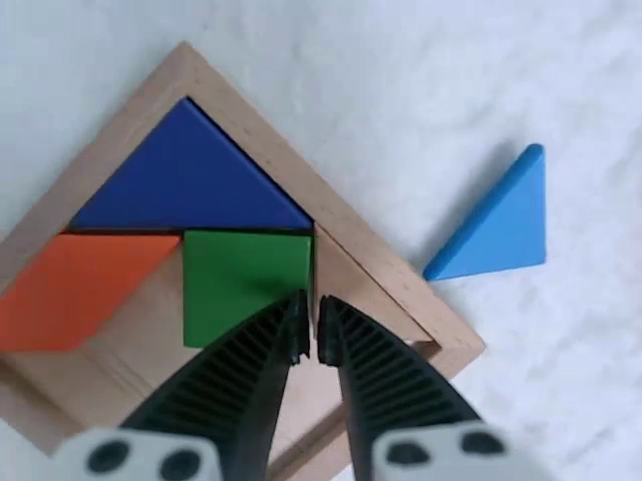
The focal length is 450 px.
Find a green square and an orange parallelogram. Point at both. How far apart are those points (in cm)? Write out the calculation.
Green square: at (246, 282), depth ≈ 13.0 cm
Orange parallelogram: at (75, 286), depth ≈ 13.1 cm
Difference across the image ≈ 4.9 cm
Depth difference = 13.1 − 13.0 = 0.1 cm
Distance = √(difference across the image² + depth difference²) = √(4.9² + 0.1²) = 4.9 cm
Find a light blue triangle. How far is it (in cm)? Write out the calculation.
Location: (502, 225)
Edges: (475, 204), (542, 264)
Apparent size = √((542 − 475)² + (264 − 204)²) = 90 px
Real size ≈ 2.6 cm
Distance = focal length × real size ÷ apparent size = 450 × 2.6 ÷ 90 = 13.0 cm
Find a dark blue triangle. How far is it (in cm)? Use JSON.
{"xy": [192, 175], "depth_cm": 12.4}
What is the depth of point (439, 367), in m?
0.139
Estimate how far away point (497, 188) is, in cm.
13.1
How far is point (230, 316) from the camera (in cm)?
13.1
